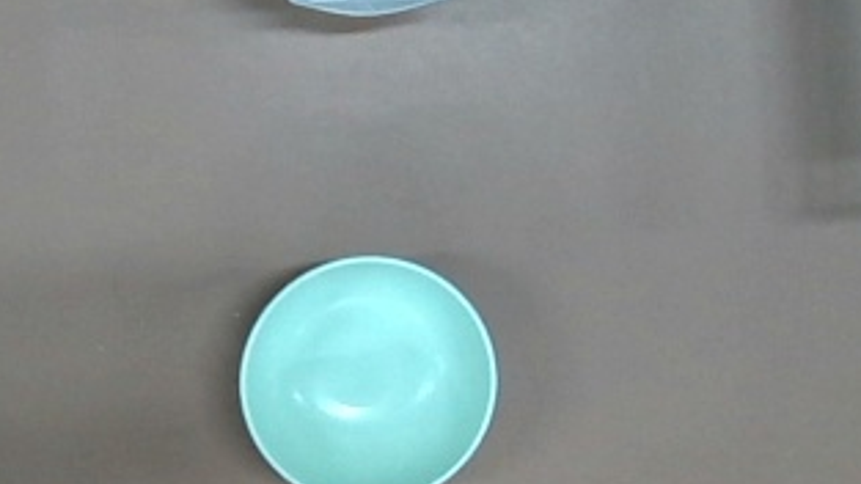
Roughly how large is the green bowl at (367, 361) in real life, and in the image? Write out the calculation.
True size ≈ 13.8 cm
Edge pixels: (277, 473), (458, 292)
Size in pixels = √((458 − 277)² + (473 − 292)²) = 256 px
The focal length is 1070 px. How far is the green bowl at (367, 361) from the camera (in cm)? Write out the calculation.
Depth = focal length × true size ÷ size in pixels = 1070 × 13.8 ÷ 256 = 57.7 cm
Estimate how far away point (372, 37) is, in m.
0.581
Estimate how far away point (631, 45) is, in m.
0.586
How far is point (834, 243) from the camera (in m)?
0.607
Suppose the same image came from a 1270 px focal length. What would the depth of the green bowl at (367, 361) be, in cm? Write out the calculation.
Depth = focal length × true size ÷ size in pixels = 1270 × 13.8 ÷ 256 = 68.5 cm
